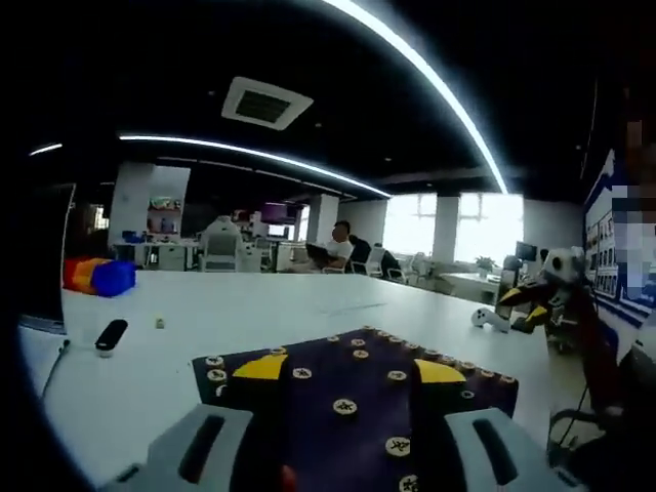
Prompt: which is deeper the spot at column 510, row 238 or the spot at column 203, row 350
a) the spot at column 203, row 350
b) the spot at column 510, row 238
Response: b) the spot at column 510, row 238

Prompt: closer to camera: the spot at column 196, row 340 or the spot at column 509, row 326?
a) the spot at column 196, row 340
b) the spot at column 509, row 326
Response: a) the spot at column 196, row 340

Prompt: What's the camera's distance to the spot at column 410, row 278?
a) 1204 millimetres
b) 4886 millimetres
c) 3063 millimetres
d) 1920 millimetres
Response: b) 4886 millimetres

